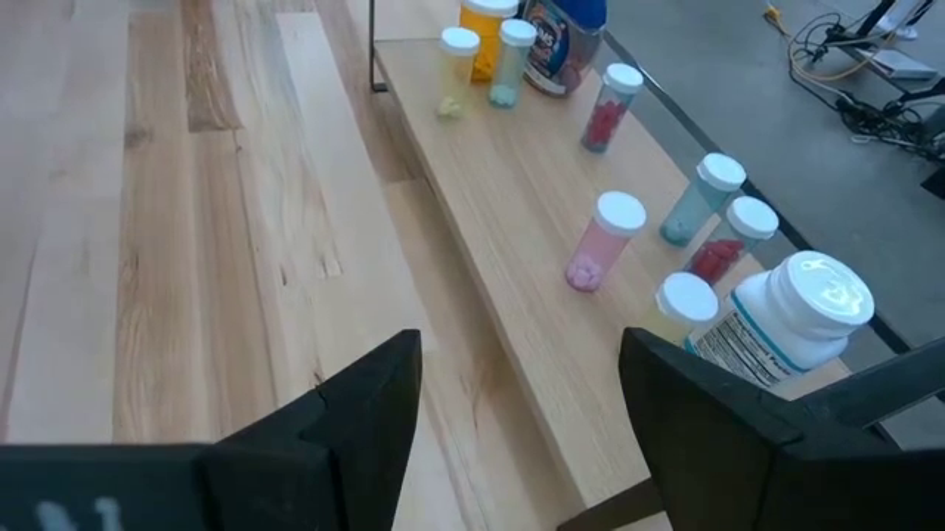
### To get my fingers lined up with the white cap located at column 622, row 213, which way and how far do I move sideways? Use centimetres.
6 cm right.

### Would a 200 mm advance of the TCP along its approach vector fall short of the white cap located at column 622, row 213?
No.

